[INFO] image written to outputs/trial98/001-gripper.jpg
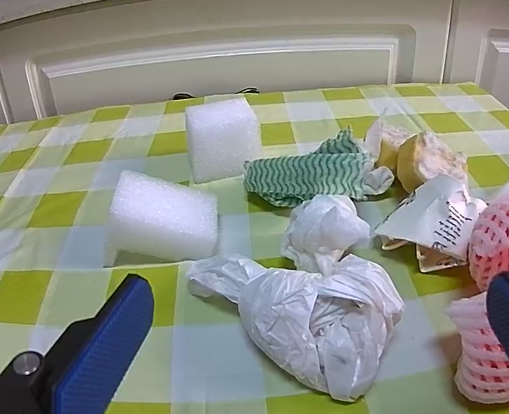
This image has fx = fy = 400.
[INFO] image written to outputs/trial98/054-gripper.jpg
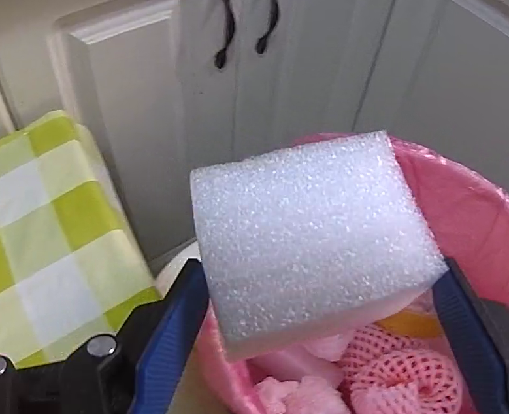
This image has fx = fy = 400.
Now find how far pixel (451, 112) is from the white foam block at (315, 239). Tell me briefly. Estimated: 24.2 inches.
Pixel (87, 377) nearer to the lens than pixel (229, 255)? yes
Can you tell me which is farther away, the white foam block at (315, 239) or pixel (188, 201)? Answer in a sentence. My answer is pixel (188, 201).
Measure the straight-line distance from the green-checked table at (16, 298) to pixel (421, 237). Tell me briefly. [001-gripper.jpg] Straight line: 12.5 inches.
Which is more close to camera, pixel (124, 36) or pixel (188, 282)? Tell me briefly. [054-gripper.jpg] Pixel (188, 282).
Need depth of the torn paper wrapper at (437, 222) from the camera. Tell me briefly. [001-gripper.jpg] 10.2 inches or so.
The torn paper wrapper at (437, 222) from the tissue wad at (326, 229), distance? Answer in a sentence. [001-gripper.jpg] It's about 3.2 inches.
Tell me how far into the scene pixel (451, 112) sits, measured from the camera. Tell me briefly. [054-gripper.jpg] Looks like 23.8 inches.
